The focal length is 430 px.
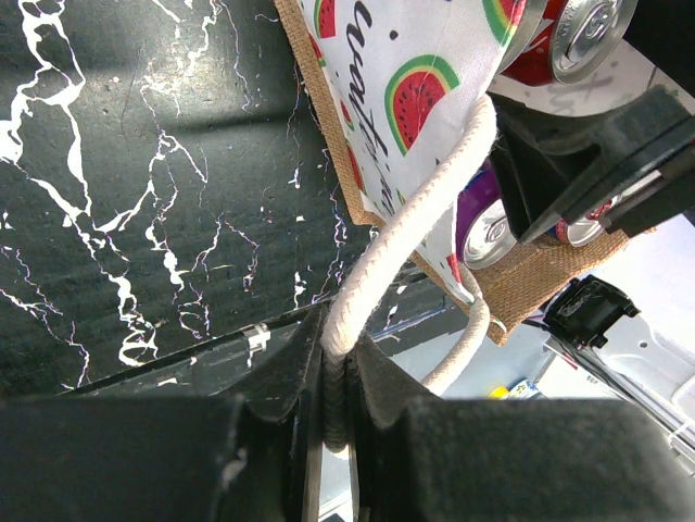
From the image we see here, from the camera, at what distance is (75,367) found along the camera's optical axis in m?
0.29

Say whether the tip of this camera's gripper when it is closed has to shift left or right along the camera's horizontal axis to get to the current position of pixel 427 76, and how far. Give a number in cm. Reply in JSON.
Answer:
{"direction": "right", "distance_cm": 3.2}

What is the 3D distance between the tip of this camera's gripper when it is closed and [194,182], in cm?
15.5

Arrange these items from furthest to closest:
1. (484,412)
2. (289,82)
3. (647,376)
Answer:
(647,376) > (289,82) > (484,412)

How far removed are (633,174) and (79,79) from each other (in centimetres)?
22.8

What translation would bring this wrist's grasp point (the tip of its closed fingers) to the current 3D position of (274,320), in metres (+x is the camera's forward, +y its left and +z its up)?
(0.227, 0.056, -0.031)

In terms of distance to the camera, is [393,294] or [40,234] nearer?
[40,234]

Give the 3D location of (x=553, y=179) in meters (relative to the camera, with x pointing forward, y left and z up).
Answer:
(0.175, -0.088, 0.035)

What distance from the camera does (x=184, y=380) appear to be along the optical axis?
36.5 cm

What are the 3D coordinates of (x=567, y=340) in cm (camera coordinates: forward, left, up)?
(50.9, -27.4, -9.3)

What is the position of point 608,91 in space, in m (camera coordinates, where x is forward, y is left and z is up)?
(0.250, -0.160, 0.102)

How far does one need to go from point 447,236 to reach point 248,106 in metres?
0.15

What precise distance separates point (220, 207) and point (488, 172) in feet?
0.55

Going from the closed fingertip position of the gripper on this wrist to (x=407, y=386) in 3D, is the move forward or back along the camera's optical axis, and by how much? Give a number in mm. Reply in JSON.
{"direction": "back", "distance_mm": 68}

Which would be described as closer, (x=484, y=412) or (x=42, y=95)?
(x=484, y=412)

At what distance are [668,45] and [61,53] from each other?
0.28m

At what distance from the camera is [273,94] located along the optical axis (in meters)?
0.25

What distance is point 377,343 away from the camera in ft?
1.60

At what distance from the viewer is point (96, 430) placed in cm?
3.3

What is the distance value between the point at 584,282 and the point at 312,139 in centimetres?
40.8

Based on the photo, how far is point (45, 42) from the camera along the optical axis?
0.602ft

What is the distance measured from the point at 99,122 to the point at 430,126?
16.6cm

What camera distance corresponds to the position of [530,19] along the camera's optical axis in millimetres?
162

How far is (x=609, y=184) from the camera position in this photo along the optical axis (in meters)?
0.13

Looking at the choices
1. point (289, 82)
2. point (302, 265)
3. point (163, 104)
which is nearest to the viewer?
point (163, 104)

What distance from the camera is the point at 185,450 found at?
32mm

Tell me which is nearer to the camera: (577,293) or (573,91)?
(573,91)
